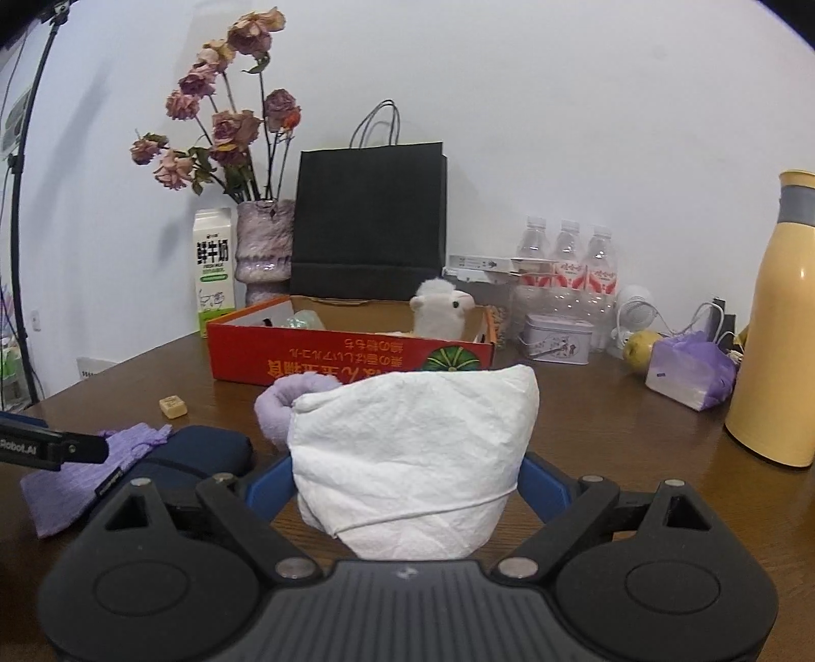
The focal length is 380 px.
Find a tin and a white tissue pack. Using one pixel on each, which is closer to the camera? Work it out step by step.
Tin: at (555, 339), depth ≈ 53.4 cm
White tissue pack: at (415, 453), depth ≈ 12.9 cm
Comparison: 12.9 < 53.4
Closer to the camera: white tissue pack
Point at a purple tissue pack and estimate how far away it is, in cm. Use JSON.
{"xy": [688, 372], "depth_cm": 38.3}
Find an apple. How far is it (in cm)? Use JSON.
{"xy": [640, 347], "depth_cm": 47.5}
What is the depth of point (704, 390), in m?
0.363
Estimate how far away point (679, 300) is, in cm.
59.4
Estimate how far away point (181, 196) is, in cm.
71.2
